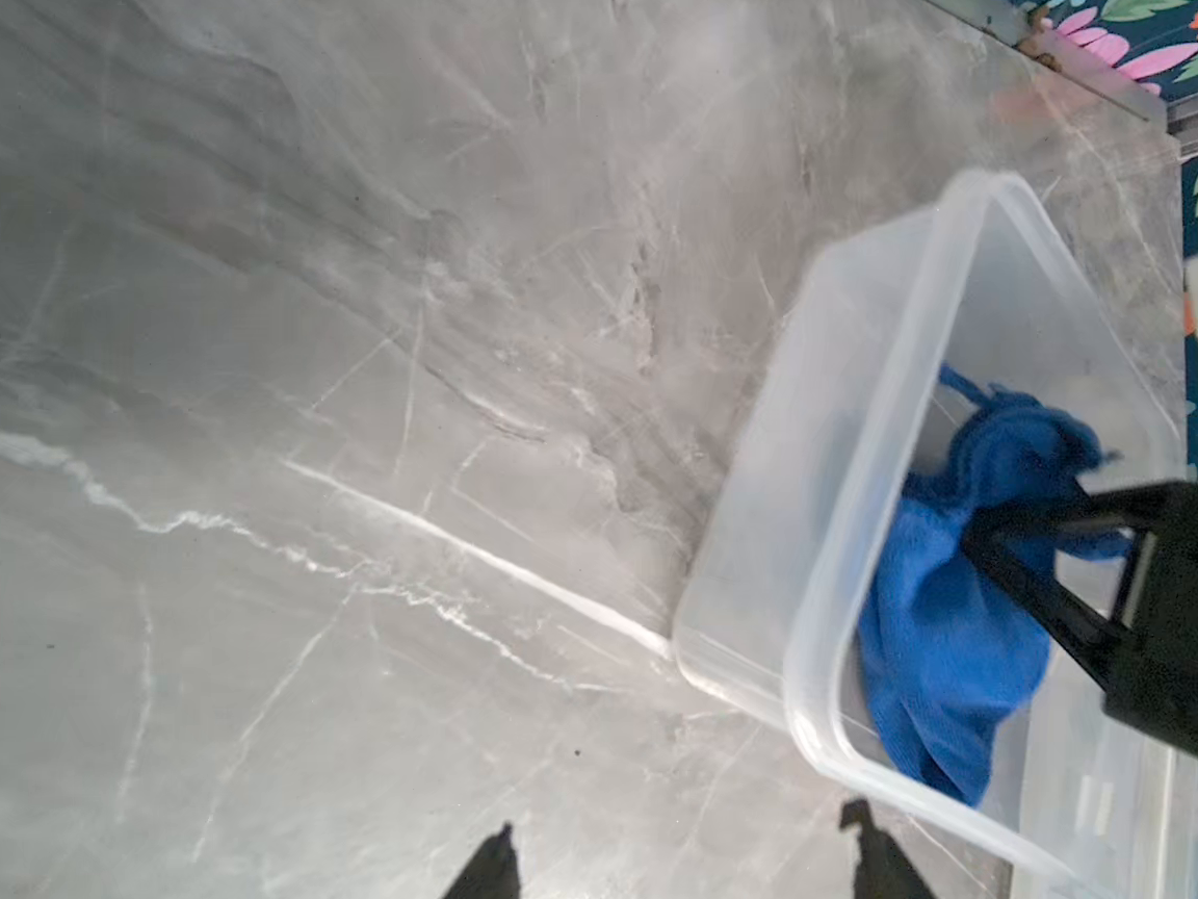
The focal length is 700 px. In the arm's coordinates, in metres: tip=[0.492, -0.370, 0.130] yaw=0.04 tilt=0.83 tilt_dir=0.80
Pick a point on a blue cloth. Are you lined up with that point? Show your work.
Blue cloth: at (952, 651)
Where the gripper would land if lowered vertically: (444, 708)
Gap right in the image ≈ 0.164 m
Gap up in the image ≈ 0.000 m
Image right, in the arm's axes = (cos(yaw), sin(yaw)) = (cos(0.04), sin(0.04)) = (0.999, 0.040)
Image up, in the arm's axes = (-sin(yaw), cos(yaw)) = (-0.040, 0.999)
Move = gap right * image right + gap up * image up = 0.164 * (0.999, 0.040) + 0.000 * (-0.040, 0.999) = (0.164, 0.007) m
Target = tip + move = (0.492, -0.370) + (0.164, 0.007) = (0.656, -0.363) m
Distance to move = sqrt(0.164^2 + 0.007^2) = 0.164 m
Lined up (within 0.02 m)? 0.164 >= 0.02, so no
